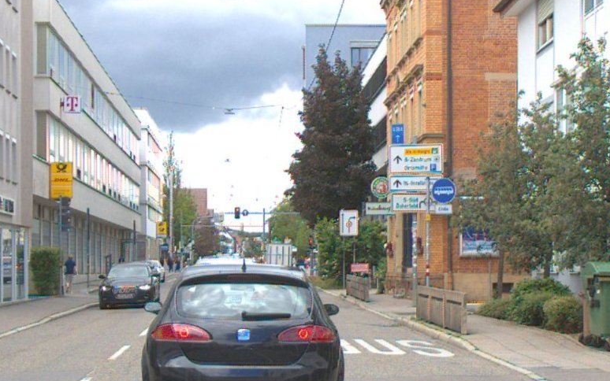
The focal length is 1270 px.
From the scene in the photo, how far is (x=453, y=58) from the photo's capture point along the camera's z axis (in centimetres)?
4206

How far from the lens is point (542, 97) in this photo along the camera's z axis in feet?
113

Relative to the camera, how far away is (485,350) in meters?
21.6

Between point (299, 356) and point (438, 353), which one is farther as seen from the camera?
point (438, 353)

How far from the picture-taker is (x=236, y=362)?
10.00m

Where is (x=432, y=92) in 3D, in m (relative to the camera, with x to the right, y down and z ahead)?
(4.16, -3.05, 41.97)

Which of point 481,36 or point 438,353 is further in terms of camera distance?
point 481,36

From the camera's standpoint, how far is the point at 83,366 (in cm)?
1825

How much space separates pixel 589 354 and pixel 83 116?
181 feet

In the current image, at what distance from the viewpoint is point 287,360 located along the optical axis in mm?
10093

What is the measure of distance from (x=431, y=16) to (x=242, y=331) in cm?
3305

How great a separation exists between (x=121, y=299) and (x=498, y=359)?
2288 centimetres

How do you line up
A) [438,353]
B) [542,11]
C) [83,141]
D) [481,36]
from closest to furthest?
[438,353], [542,11], [481,36], [83,141]

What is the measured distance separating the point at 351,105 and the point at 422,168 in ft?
99.1

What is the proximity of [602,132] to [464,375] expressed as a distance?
7334 millimetres

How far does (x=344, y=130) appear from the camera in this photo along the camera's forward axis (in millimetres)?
70877

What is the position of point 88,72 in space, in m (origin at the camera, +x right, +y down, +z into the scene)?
(-12.81, -6.65, 75.48)

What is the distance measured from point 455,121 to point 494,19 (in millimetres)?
3444

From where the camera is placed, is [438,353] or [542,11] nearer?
[438,353]

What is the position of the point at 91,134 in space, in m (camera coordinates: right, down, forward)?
(-12.73, -3.20, 75.68)

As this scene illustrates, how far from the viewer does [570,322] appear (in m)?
24.9

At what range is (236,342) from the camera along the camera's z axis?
999cm

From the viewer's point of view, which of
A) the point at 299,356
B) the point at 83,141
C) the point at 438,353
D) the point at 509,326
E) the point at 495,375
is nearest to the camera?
the point at 299,356
